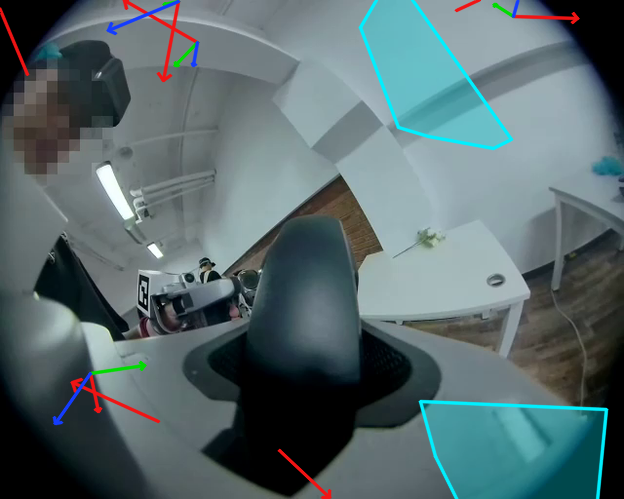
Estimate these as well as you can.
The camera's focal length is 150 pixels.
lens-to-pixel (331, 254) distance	9.3 centimeters
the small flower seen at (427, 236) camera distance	68.7 centimeters
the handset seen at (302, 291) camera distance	7.7 centimeters
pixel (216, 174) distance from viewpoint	193.5 centimeters
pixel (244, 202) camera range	182.1 centimeters
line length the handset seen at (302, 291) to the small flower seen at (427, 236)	90.0 centimeters
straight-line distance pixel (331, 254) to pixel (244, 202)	203.8 centimeters
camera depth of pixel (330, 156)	86.2 centimeters
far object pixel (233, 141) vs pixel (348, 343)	pixel (233, 141)
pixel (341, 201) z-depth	122.3 centimeters
